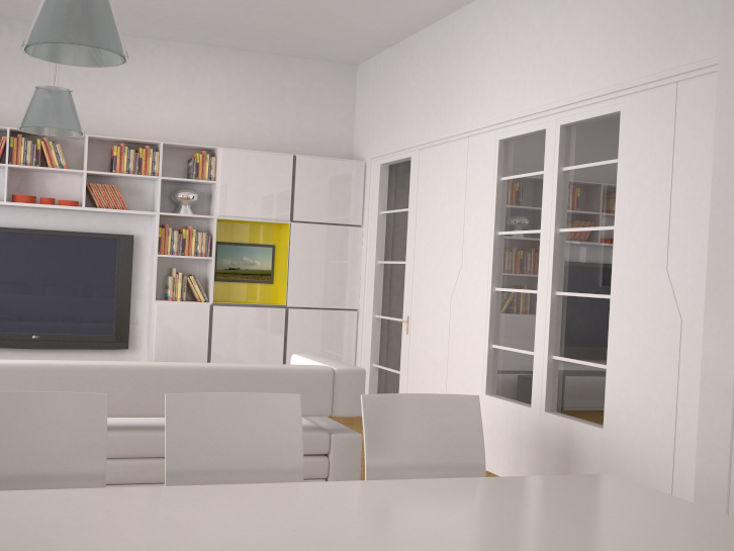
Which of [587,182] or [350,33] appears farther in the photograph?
[350,33]

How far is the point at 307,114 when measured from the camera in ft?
29.7

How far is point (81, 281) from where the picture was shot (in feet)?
26.6

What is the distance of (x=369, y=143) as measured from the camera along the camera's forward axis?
885 cm

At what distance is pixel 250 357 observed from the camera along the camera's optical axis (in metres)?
8.49

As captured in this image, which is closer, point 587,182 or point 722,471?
point 722,471

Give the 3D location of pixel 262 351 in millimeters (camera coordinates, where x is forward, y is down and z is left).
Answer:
(8536, 727, 1003)

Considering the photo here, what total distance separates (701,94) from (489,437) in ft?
9.33

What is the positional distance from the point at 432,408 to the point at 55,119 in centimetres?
394

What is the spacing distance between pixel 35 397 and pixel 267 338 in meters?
5.74

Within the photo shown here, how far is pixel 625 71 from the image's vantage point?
5.25 metres

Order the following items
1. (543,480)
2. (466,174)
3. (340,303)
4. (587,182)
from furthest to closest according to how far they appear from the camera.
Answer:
(340,303)
(466,174)
(587,182)
(543,480)

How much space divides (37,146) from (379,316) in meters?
3.47

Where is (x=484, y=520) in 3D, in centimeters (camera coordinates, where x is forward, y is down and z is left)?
(239, 65, -31)

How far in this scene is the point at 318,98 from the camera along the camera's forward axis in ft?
29.9

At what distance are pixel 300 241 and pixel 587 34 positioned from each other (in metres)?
3.82

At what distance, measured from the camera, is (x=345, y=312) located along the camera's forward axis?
29.0 feet

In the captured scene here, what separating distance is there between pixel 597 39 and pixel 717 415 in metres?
2.44

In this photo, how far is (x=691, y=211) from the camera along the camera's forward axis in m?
4.70

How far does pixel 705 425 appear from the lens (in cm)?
431

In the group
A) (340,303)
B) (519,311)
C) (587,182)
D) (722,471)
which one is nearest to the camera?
(722,471)

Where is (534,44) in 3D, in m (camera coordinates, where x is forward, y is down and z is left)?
(6.16, -1.56, -1.13)

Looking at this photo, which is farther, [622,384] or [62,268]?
[62,268]
